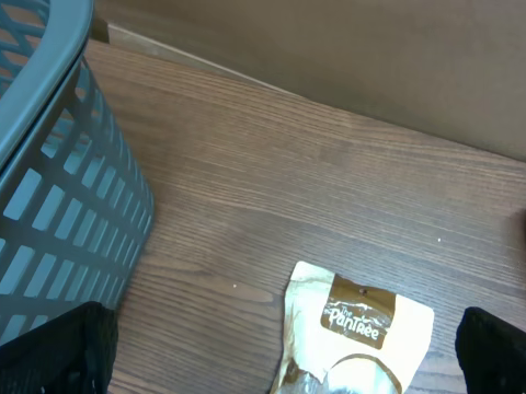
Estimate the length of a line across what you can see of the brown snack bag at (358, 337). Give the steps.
Physical size: about 14.9 cm
Endpoints: (284, 327), (428, 348)
Size in the image = sqrt((428 - 284)^2 + (348 - 327)^2) = 146 px
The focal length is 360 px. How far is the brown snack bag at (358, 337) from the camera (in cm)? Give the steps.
Depth = focal length * physical size / size in the image = 360 * 14.9 / 146 = 36.7 cm
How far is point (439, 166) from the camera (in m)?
0.449
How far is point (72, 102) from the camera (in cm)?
19.2
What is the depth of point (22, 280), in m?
0.188
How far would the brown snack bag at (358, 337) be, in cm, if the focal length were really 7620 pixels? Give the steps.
Depth = focal length * physical size / size in the image = 7620 * 14.9 / 146 = 777.7 cm
